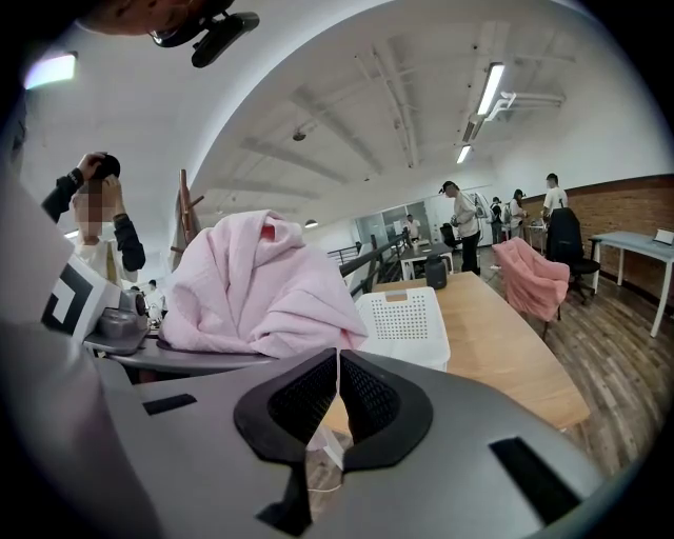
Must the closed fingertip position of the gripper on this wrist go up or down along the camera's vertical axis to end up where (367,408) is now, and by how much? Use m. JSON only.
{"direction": "down", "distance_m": 0.029}

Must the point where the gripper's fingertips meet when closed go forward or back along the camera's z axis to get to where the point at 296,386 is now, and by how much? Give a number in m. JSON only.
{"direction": "back", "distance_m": 0.037}

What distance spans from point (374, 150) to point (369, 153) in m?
0.190

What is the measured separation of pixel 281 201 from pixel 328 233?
6.865 feet

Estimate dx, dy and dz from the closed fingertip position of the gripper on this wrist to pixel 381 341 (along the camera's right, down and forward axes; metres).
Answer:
(0.172, 0.223, 0.459)

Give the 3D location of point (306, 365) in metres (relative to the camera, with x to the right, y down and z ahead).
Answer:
(-0.019, 0.057, 0.084)

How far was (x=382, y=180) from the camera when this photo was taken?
5365mm

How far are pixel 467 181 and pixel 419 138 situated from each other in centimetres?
250.3

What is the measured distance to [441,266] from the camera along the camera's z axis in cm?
86.6

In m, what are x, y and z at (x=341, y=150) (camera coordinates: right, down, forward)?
(0.079, -3.036, 3.466)

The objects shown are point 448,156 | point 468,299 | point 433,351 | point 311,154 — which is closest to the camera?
point 433,351

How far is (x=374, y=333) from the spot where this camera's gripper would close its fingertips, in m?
0.530

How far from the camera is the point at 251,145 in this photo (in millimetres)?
2307

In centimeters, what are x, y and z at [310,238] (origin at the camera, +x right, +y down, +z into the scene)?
(-114.4, -125.3, 624.5)

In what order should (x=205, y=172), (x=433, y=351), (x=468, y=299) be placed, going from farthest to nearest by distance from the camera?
(x=205, y=172), (x=468, y=299), (x=433, y=351)

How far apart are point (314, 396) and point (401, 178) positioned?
6.548m

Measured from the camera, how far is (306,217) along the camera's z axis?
19.724 feet

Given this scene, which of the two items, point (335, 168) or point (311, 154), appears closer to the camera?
point (311, 154)

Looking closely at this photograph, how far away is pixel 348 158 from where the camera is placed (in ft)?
12.864

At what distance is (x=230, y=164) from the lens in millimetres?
2552

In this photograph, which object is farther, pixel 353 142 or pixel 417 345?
pixel 353 142

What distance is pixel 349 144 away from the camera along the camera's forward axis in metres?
3.144

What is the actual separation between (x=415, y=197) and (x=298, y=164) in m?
4.130

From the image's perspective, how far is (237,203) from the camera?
13.366 feet

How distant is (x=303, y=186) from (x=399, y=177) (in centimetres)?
347.8

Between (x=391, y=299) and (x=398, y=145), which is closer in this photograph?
(x=391, y=299)

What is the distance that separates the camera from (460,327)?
0.504 m
